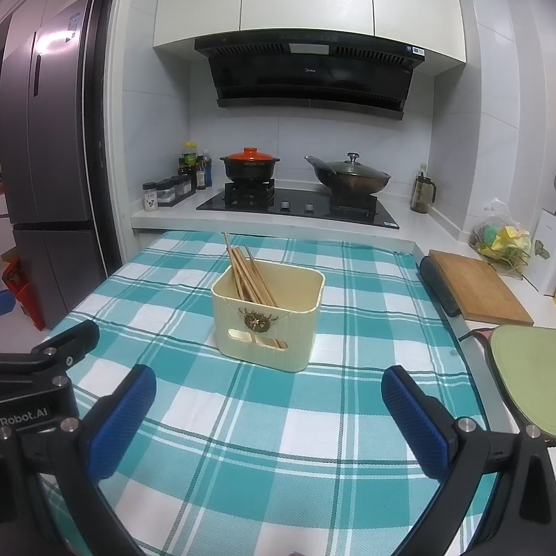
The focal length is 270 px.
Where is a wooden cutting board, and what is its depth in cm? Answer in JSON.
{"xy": [483, 299], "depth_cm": 46.3}
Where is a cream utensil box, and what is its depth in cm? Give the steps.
Position in the image: (248, 329)
Endpoints: (212, 305), (316, 322)
Size in pixels = sqrt((316 - 212)^2 + (322 - 305)^2) = 105 px
True size ≈ 15.4 cm
Depth = focal length * true size / size in pixels = 270 * 15.4 / 105 = 39.6 cm
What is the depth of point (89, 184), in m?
0.811
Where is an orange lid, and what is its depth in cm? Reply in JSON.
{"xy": [250, 154], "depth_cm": 101.3}
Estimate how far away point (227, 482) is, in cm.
26.4
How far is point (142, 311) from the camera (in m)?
0.542
